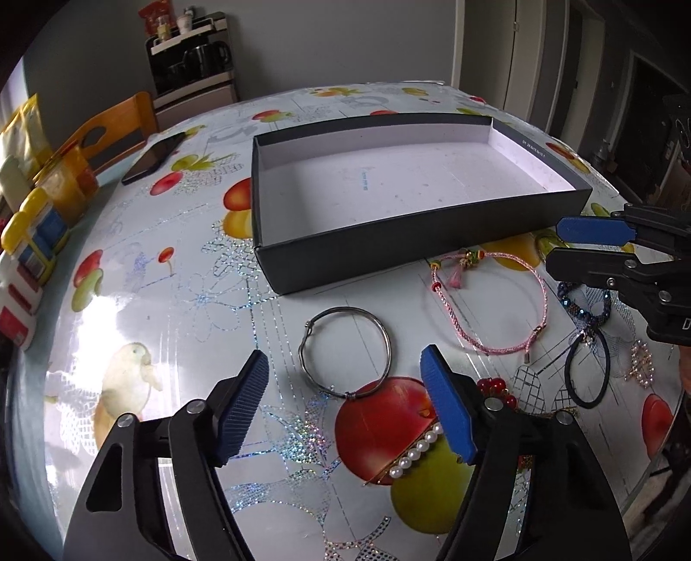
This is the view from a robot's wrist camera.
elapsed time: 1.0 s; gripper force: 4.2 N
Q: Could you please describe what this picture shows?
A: A gripper with blue-padded jaws is held over a table with a fruit-patterned cover, where several bracelets and other beaded pieces lie near an open, shallow black box.
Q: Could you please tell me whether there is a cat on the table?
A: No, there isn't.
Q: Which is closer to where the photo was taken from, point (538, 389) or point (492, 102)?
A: point (538, 389)
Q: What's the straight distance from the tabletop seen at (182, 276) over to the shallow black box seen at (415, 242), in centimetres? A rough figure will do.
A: 16
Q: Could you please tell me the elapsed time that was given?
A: The elapsed time given is 1.0 s.
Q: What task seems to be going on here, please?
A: It looks like jewellery is being picked up, perhaps to be put into the open box.
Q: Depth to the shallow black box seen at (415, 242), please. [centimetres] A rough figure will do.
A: 15
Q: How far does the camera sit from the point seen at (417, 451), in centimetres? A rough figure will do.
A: 10
